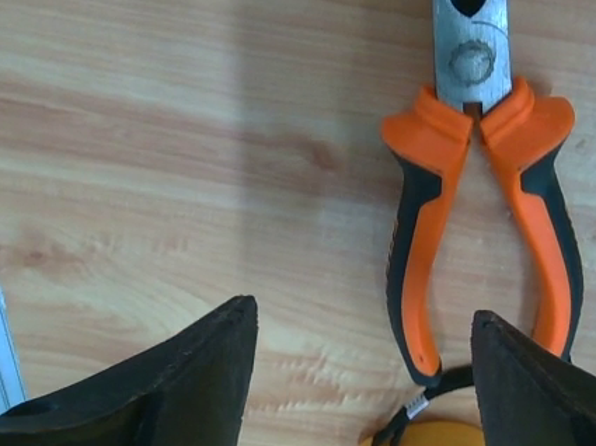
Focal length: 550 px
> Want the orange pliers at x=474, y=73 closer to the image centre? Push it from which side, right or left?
Right
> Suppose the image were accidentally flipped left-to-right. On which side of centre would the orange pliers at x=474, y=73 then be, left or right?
Left
